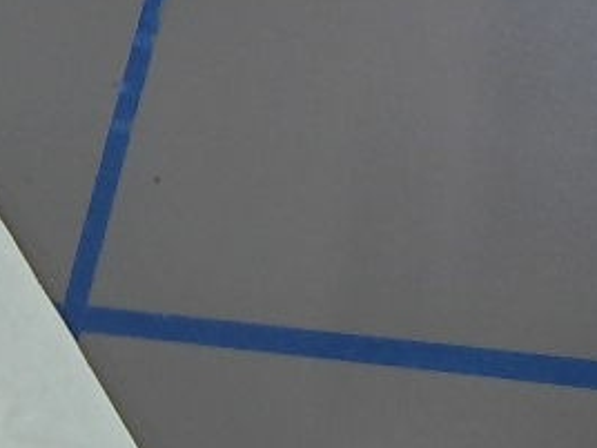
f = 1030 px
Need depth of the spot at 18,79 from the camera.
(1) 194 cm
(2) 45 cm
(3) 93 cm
(2) 45 cm

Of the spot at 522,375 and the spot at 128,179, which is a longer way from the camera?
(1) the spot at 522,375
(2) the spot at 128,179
(2) the spot at 128,179

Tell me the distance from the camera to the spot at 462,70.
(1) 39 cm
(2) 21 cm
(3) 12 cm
(1) 39 cm

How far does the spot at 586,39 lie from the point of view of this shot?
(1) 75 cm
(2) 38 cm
(2) 38 cm

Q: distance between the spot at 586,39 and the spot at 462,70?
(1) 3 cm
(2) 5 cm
(2) 5 cm

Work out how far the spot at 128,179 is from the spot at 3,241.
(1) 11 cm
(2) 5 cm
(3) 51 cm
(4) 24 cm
(2) 5 cm

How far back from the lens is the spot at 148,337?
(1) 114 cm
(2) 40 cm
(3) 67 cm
(2) 40 cm

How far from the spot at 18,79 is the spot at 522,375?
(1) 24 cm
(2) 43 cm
(1) 24 cm

